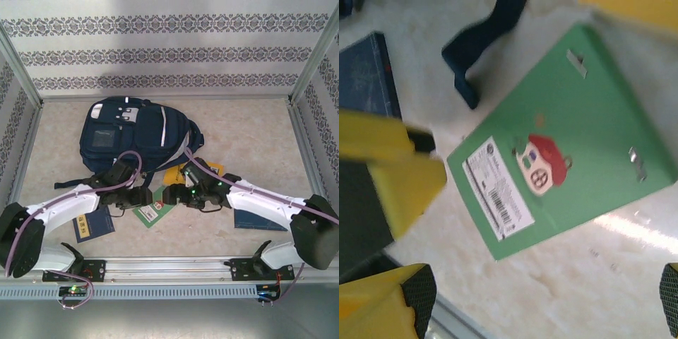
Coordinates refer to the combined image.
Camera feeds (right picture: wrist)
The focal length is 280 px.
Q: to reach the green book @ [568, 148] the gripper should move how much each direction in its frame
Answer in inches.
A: Right by 0.4 in, up by 0.7 in, forward by 2.9 in.
